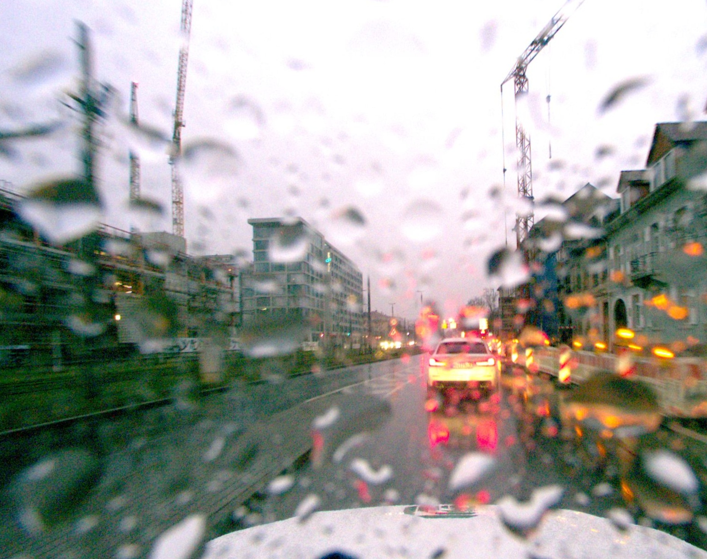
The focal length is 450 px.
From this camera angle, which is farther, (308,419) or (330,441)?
(308,419)

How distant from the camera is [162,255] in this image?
7698 centimetres

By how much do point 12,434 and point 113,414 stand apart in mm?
1935

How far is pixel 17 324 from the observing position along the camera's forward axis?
5135 centimetres

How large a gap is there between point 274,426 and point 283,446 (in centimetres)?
136

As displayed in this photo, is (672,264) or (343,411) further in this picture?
(672,264)

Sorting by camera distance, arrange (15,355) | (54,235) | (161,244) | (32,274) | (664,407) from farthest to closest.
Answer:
(161,244)
(54,235)
(32,274)
(15,355)
(664,407)

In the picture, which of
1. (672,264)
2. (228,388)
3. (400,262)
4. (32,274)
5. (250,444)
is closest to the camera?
(250,444)

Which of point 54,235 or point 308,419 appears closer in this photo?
point 308,419

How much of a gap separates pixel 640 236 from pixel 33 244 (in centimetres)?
5966

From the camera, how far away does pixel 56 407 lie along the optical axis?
11.0 meters

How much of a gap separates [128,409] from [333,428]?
5.36 m

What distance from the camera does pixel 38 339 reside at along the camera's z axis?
54.8 m

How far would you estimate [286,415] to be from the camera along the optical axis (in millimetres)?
8031

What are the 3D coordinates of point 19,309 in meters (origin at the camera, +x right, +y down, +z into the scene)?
(-37.43, 4.00, 59.59)

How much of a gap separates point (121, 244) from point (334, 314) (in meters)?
43.7

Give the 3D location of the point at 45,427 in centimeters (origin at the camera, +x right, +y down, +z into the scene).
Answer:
(-502, 250, 833)

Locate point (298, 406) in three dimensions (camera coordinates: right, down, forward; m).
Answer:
(-1.03, 2.50, 9.00)

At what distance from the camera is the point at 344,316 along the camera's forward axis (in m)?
37.6

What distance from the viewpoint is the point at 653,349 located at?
725 cm

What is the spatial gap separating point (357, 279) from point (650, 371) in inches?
1080

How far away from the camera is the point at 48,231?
202 feet

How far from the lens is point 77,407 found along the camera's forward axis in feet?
34.4
